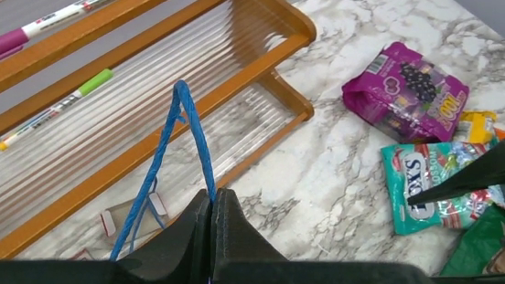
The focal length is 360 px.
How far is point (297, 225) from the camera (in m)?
0.507
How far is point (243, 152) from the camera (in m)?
0.556
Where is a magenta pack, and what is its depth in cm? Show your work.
Position in the image: (402, 95)
Edges: (366, 69), (455, 129)
Size in the image = √((455 - 366)² + (129 - 69)²) = 107 px
Actual size ≈ 16.0 cm
Depth = focal length × actual size / size in the image = 360 × 16.0 / 107 = 53.8 cm
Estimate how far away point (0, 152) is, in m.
0.368
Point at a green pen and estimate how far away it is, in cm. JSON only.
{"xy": [105, 75], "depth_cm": 40.8}
